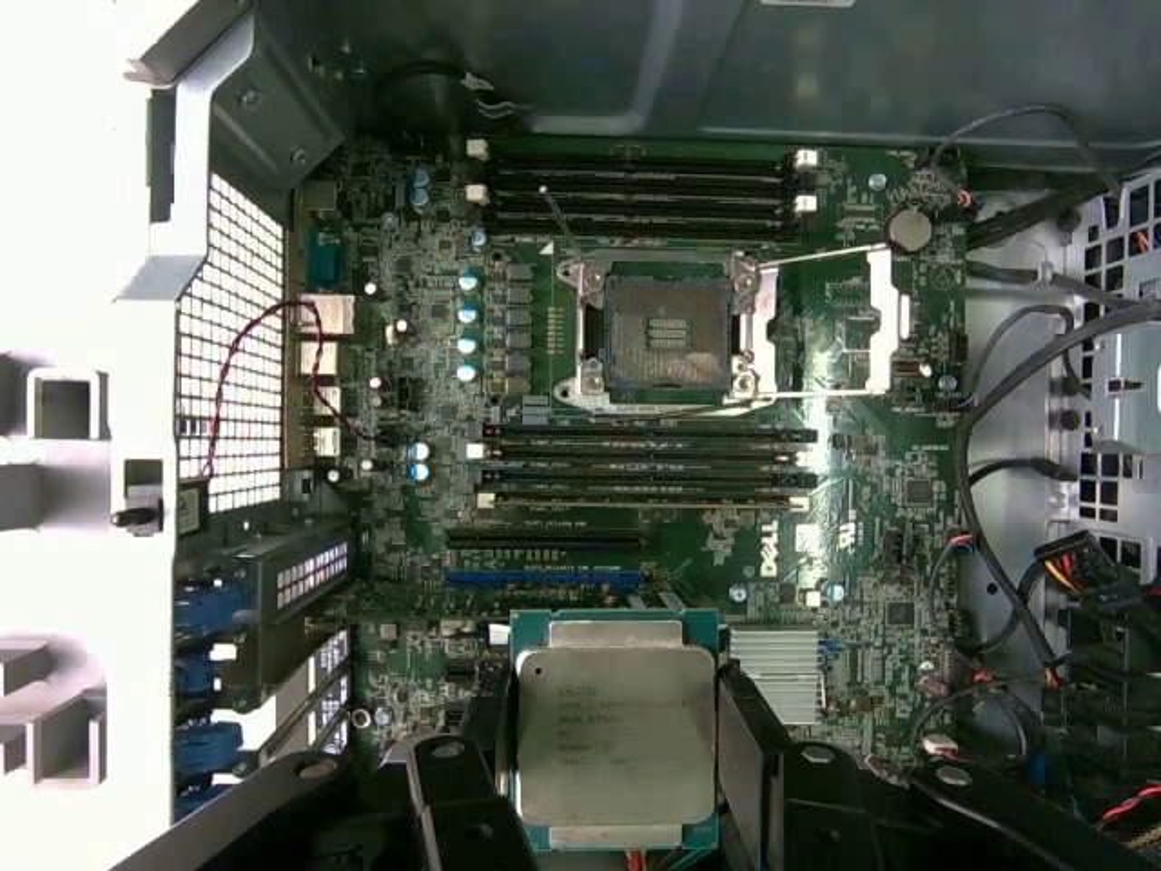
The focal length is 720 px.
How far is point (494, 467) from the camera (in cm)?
32.9
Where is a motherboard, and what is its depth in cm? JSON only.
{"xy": [635, 372], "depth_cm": 33.2}
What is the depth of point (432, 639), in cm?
33.3
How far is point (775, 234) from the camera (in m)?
0.333
